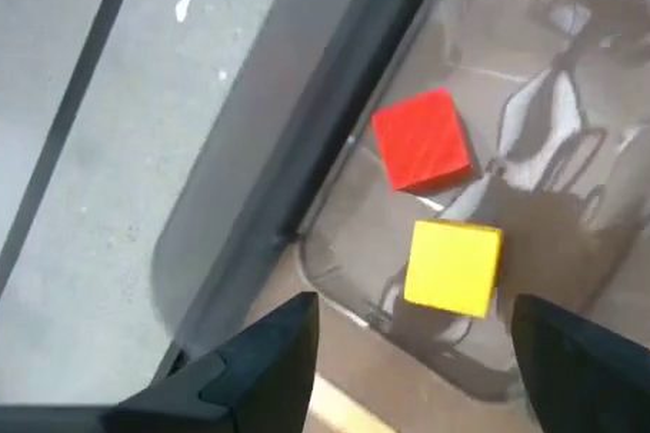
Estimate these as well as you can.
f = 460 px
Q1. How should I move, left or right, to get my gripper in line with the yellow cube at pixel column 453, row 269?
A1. Right

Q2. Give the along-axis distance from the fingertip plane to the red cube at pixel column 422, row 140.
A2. 6.7 cm

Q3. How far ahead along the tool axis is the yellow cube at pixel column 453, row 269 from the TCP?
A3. 5.3 cm

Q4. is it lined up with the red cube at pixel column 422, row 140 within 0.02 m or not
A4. No

